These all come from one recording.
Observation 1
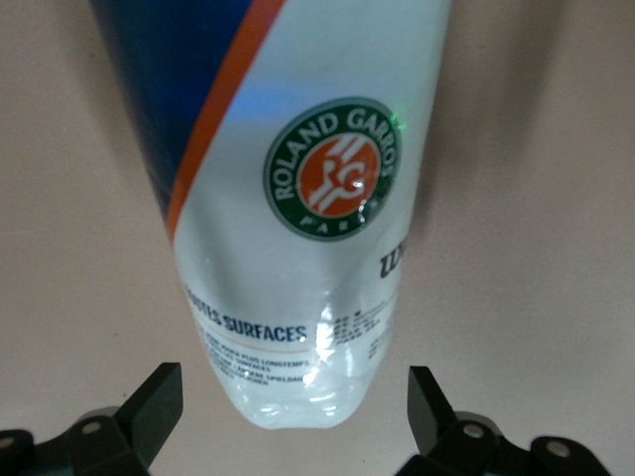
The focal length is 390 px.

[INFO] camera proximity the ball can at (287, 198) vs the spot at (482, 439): ball can at (287, 198)
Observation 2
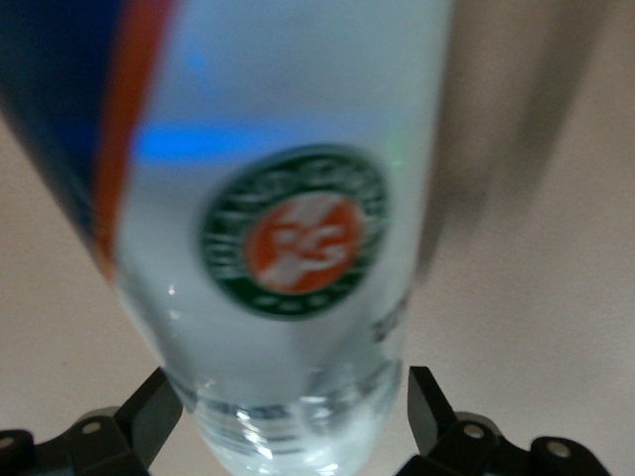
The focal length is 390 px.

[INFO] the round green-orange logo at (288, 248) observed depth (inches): 4.3
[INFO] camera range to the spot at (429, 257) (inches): 6.1
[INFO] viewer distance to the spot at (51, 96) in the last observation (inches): 4.1
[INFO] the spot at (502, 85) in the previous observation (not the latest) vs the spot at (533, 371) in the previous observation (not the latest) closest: spot at (502, 85) in the previous observation (not the latest)
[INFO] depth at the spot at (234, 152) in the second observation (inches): 3.8
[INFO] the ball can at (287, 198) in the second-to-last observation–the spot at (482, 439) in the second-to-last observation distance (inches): 3.2
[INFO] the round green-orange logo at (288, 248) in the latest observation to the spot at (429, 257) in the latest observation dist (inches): 2.7
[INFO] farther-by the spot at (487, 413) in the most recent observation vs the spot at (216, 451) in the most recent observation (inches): 3.8
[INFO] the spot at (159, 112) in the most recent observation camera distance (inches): 3.8
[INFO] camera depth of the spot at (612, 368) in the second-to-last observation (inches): 9.8
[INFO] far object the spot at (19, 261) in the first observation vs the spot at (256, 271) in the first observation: spot at (19, 261) in the first observation
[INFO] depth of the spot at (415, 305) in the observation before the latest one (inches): 8.1
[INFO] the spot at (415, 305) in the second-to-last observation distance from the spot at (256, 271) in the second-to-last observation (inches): 5.4
